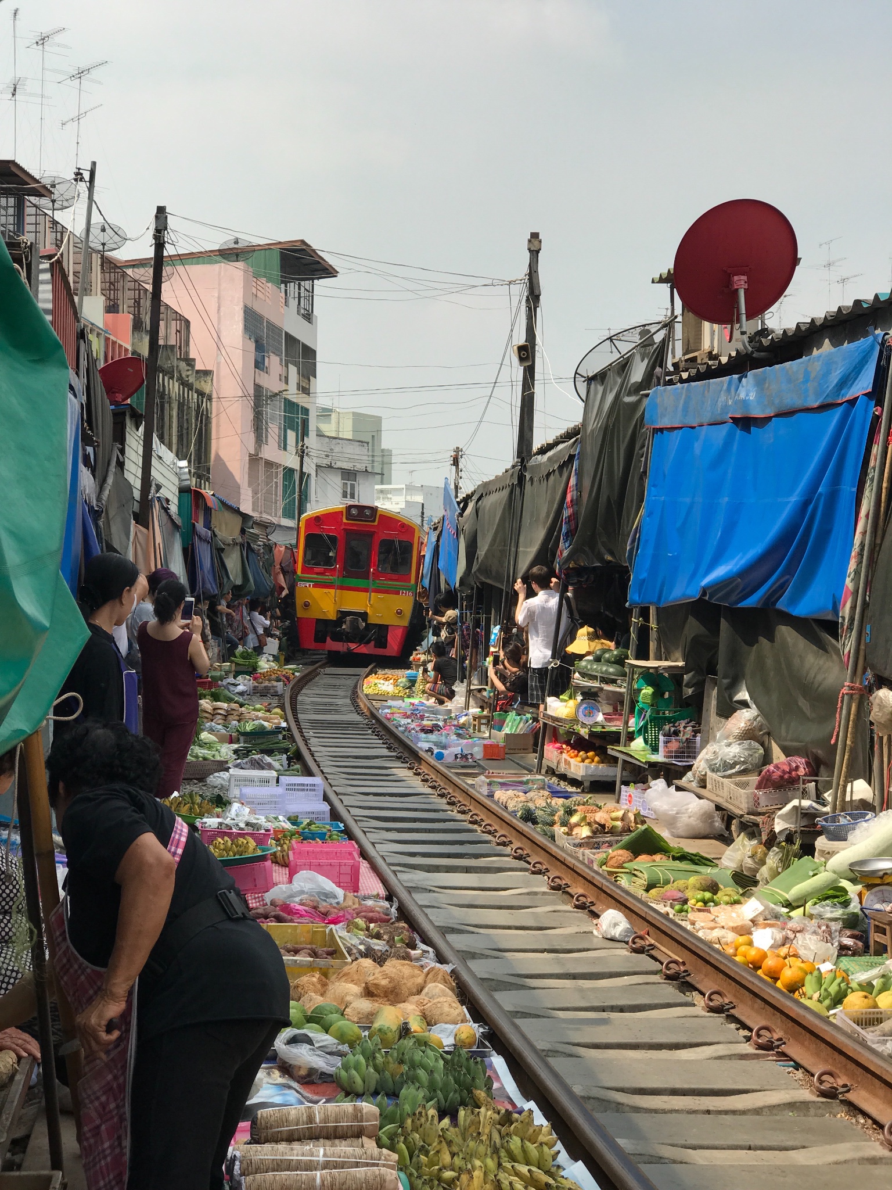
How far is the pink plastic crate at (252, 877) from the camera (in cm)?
667.2
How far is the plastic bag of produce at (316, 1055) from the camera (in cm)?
432.8
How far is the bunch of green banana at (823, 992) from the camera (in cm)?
550.4
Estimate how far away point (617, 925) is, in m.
6.965
